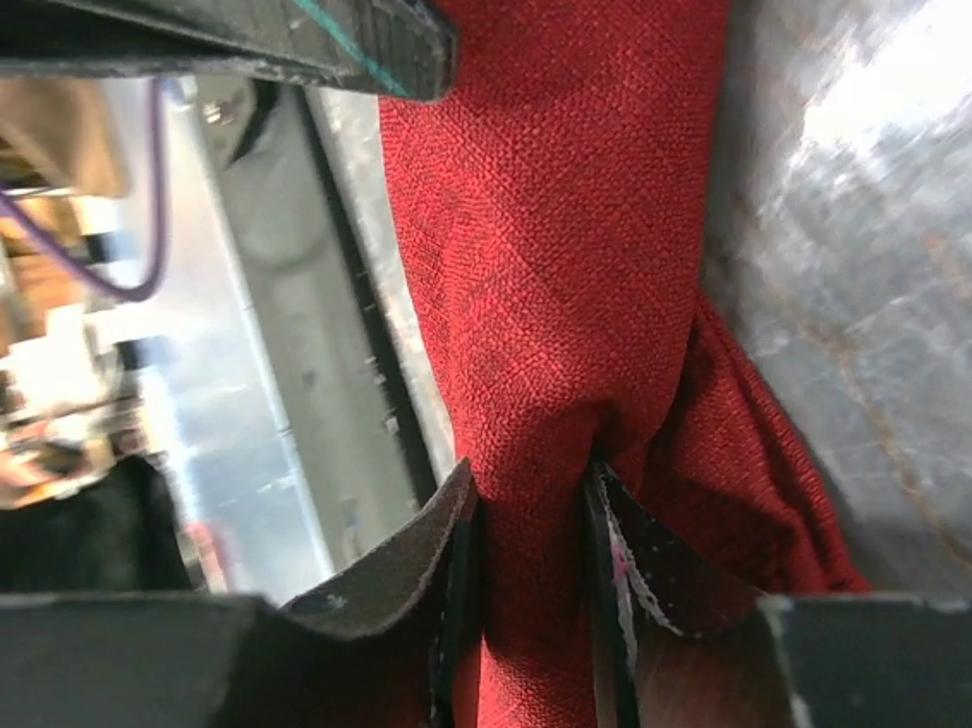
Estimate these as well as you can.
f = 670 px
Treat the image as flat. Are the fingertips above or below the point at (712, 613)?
above
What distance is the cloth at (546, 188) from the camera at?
roughly 103 millimetres
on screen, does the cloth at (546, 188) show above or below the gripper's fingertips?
above
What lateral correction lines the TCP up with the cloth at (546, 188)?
right by 2 millimetres
